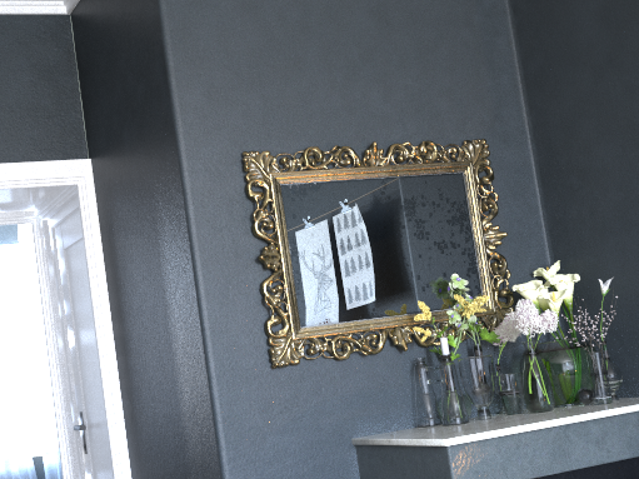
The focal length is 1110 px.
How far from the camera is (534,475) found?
11.6ft

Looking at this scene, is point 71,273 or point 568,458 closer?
point 568,458

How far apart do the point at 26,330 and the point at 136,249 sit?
5546mm

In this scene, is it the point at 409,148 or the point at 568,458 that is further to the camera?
the point at 409,148

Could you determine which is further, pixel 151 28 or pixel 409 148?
pixel 409 148

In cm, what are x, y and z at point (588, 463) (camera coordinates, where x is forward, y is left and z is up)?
(365, -87, -73)

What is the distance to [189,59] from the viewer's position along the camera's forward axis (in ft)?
12.8

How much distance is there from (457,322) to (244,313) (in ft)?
2.78

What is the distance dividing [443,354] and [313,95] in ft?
3.47

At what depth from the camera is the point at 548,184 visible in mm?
4448

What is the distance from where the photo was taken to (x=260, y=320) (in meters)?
3.87

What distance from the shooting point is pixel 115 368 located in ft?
15.5

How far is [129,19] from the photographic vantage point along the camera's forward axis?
4205 mm

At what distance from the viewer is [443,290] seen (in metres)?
4.20

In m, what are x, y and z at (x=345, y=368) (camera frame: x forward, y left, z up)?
(3.99, -0.09, -0.46)

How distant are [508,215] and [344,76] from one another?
2.82 ft

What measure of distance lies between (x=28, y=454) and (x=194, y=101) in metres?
5.84

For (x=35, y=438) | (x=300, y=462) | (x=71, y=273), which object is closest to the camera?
(x=300, y=462)

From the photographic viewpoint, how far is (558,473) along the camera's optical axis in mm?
3593

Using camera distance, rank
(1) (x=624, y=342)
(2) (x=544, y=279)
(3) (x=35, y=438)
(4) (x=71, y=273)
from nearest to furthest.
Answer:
(1) (x=624, y=342), (2) (x=544, y=279), (4) (x=71, y=273), (3) (x=35, y=438)

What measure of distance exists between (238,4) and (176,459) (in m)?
1.70

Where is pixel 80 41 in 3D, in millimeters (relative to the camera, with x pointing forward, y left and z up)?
(4829, 1047, 865)

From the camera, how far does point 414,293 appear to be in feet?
13.6
